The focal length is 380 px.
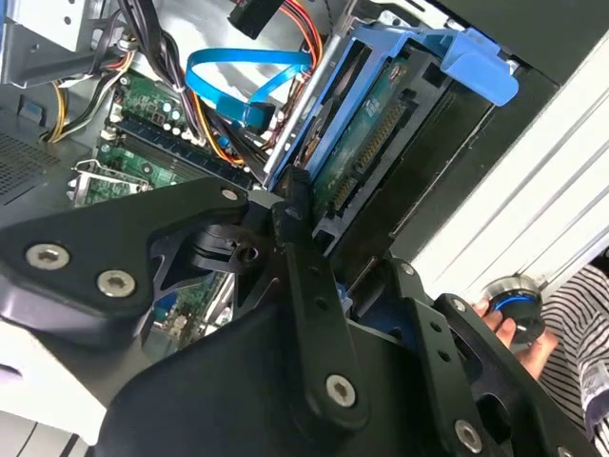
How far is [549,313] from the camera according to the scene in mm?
563

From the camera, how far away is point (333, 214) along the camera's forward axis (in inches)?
4.89

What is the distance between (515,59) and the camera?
17.6 centimetres

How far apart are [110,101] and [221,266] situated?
317 mm

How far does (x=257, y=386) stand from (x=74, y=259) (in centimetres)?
3.9

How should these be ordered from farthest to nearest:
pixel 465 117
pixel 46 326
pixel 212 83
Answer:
pixel 212 83 > pixel 465 117 > pixel 46 326

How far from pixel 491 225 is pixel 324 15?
0.277 meters

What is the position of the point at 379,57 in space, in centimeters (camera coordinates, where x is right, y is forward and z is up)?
(2.6, 12.7, 5.7)

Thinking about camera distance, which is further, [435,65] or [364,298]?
[364,298]

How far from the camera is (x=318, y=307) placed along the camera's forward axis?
0.259ft

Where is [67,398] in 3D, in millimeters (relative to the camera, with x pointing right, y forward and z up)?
(-39, 61, -28)

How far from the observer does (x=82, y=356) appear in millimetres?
62

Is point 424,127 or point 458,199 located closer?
point 424,127

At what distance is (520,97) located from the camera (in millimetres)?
181

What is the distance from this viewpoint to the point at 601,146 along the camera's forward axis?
1.199 ft

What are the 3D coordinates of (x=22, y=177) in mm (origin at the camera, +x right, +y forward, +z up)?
(-229, 304, 40)

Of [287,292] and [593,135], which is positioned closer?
[287,292]

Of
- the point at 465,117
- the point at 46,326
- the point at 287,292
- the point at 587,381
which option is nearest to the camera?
the point at 46,326

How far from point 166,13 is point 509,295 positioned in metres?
0.457

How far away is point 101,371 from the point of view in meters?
0.062

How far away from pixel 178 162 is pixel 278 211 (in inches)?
10.76

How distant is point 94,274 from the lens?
6.5 cm

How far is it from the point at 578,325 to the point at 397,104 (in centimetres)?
66.1
